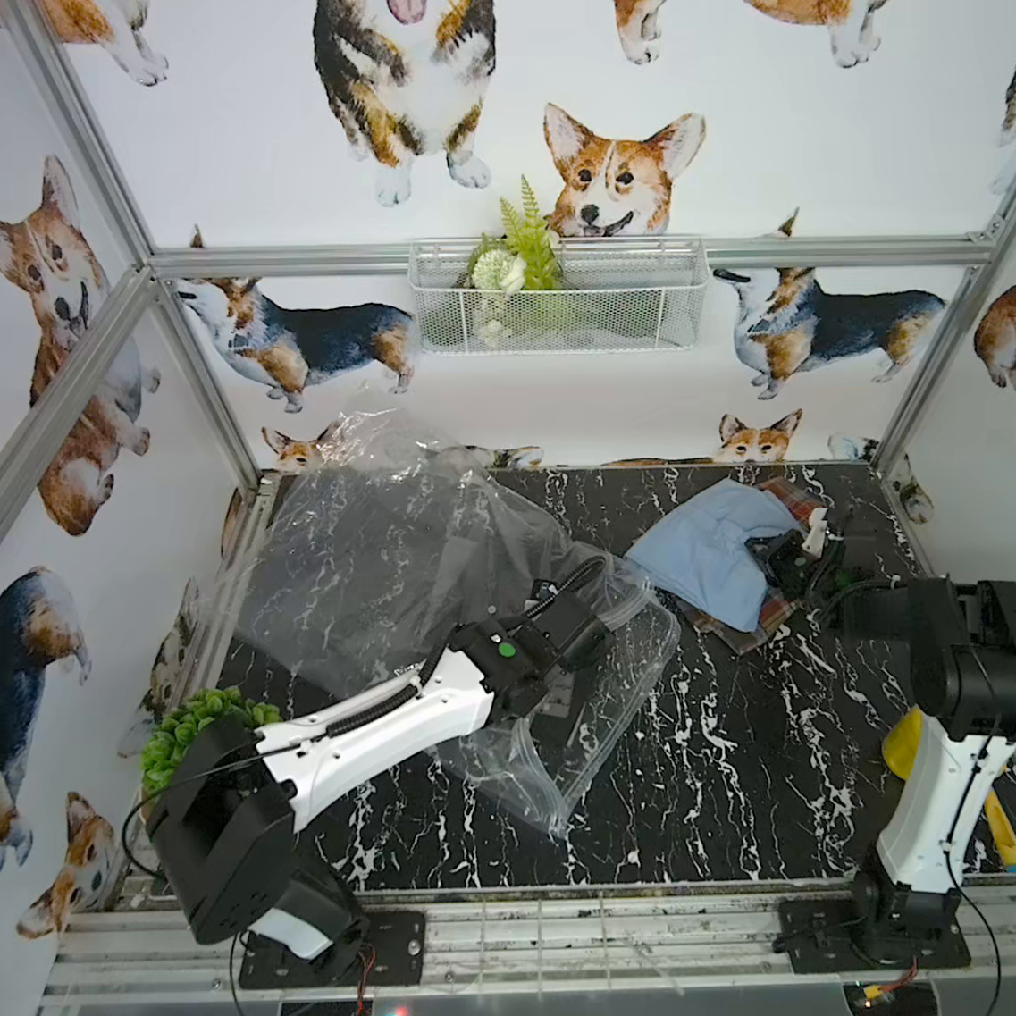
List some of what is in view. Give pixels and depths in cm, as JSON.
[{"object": "red plaid shirt", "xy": [801, 508], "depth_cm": 114.1}, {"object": "clear plastic vacuum bag", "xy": [397, 537], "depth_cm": 114.8}, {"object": "green potted plant", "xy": [226, 704], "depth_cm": 75.9}, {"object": "artificial fern with white flower", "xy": [511, 272], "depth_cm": 83.0}, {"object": "yellow dustpan", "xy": [1003, 836], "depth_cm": 81.6}]
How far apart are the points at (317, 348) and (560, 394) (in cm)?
40.4
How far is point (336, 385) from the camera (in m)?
1.125
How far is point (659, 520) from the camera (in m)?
1.154
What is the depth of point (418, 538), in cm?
114.3
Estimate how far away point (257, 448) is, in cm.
122.3
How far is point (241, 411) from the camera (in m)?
1.164
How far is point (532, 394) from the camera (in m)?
1.154
